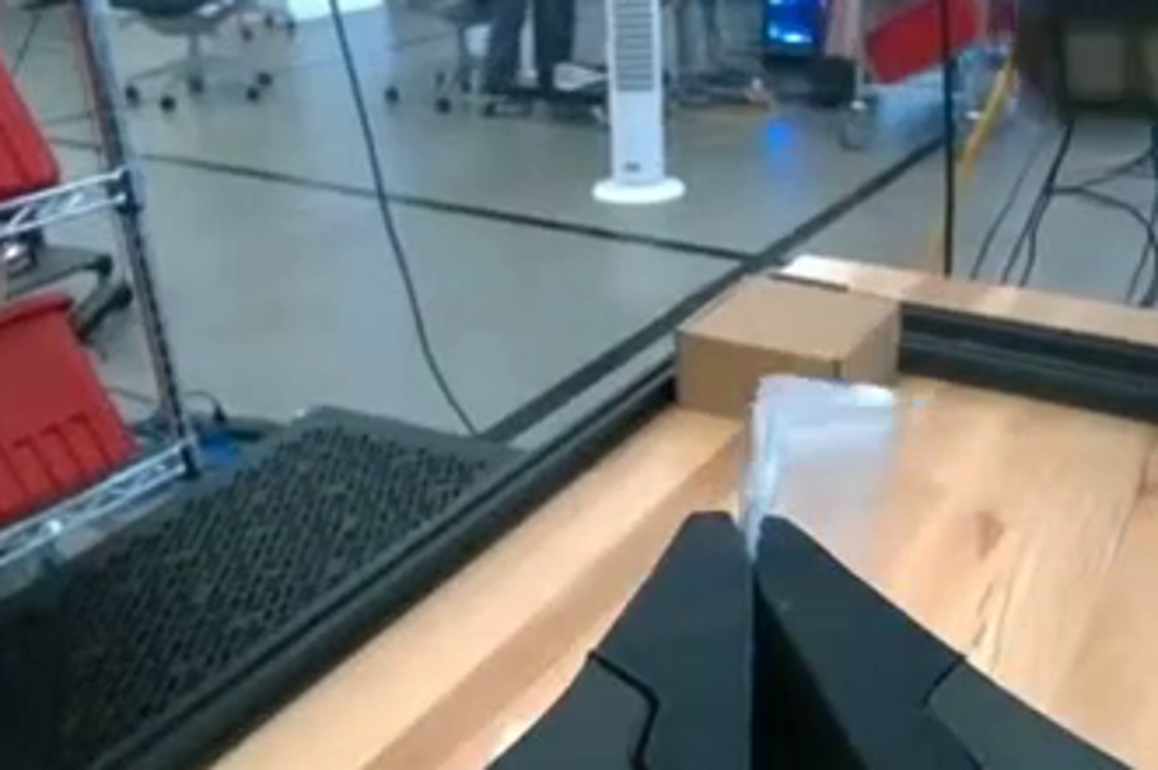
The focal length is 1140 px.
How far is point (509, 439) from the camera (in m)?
2.240
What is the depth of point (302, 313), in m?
2.905
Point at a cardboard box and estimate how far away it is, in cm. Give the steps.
Pixel: (802, 330)
Edges: (680, 346), (897, 346)
Size in the image = 897 − 680 = 217 px
Real size ≈ 13.5 cm
Depth = focal length × real size / size in the image = 1140 × 13.5 / 217 = 70.9 cm
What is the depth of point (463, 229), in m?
3.463
